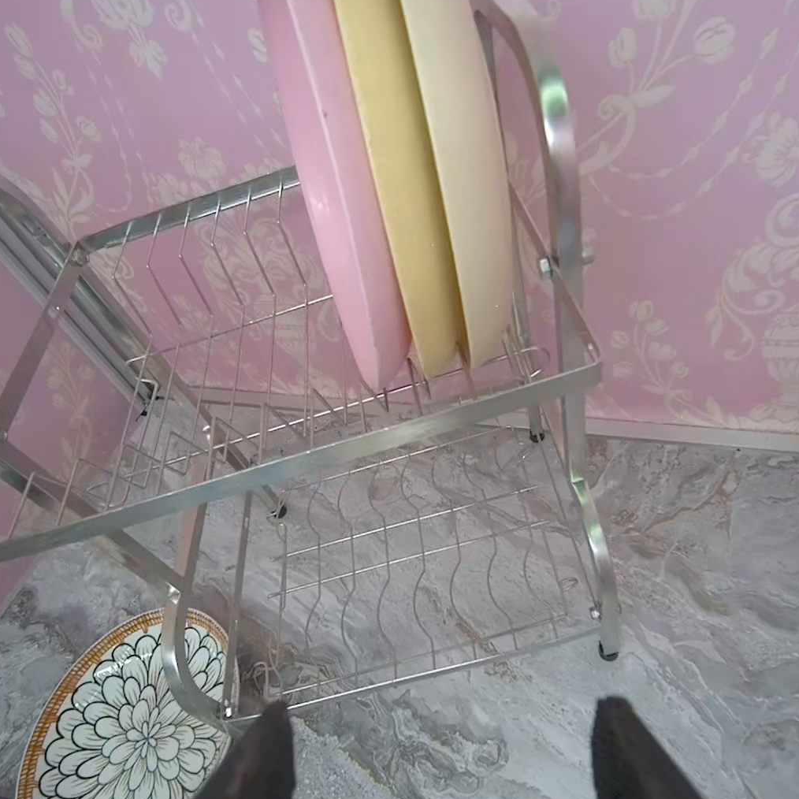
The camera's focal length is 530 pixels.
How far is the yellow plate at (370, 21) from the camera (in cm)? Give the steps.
Physical size: about 2.2 cm
Opposite edges: (372, 172), (433, 158)
Size in pixels = sqrt((433 - 372)^2 + (172 - 158)^2) = 63 px
Distance from the camera = focal length * physical size / size in pixels = 530 * 2.2 / 63 = 18.5 cm
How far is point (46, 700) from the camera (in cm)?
54.5
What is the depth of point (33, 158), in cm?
58.0
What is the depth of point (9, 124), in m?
0.554
